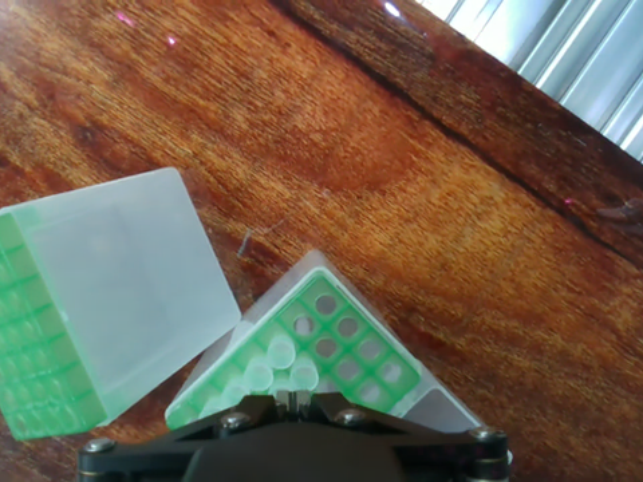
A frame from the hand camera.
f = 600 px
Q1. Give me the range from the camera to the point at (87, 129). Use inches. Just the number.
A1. 17.6

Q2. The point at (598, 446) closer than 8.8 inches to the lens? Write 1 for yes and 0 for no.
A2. 0

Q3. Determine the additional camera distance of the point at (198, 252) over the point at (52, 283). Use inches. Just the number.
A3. 3.5

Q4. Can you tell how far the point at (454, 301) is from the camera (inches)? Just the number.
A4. 18.5

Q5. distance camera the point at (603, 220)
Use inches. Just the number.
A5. 18.4

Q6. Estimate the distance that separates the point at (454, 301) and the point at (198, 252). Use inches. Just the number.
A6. 7.9

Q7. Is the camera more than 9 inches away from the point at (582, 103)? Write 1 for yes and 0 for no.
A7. 1

